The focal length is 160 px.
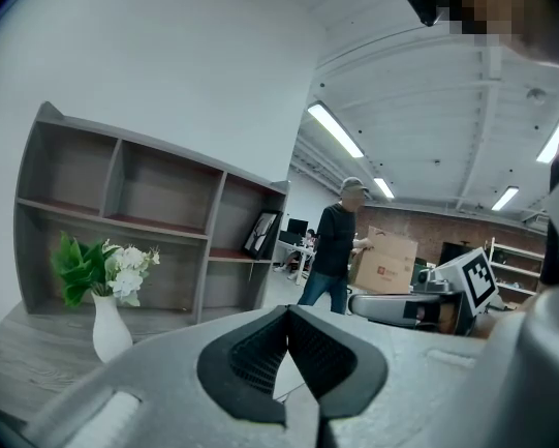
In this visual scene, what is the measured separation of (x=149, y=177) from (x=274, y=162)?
0.52 meters

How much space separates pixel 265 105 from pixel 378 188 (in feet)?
15.00

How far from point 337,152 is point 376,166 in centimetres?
97.7

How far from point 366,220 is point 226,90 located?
5549 mm

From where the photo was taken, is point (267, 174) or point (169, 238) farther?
point (267, 174)

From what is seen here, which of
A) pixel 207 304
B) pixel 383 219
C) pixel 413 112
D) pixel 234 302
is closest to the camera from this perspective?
pixel 207 304

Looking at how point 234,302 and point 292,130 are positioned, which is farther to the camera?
point 292,130

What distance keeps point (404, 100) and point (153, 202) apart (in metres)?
2.47

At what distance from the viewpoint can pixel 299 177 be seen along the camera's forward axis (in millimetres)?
4370

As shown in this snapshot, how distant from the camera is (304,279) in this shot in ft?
10.11

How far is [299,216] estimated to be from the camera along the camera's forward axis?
454.0 centimetres

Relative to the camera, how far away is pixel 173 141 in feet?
1.50

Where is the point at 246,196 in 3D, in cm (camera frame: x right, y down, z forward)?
(-14.0, -11.8, 65.2)

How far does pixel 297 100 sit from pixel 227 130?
467mm

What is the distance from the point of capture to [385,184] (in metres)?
2.94

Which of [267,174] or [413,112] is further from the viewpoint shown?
[413,112]

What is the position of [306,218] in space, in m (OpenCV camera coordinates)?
(0.818, -0.161, 4.709)

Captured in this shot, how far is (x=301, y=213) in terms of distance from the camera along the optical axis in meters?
4.58

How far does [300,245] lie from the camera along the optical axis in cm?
332.5

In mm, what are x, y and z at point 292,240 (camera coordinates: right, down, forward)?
(298, 371, 3461)

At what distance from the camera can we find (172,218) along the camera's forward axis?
1.612 ft

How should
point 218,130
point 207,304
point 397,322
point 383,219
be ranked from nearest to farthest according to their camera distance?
point 397,322 → point 218,130 → point 207,304 → point 383,219

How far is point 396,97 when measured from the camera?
126.1 cm
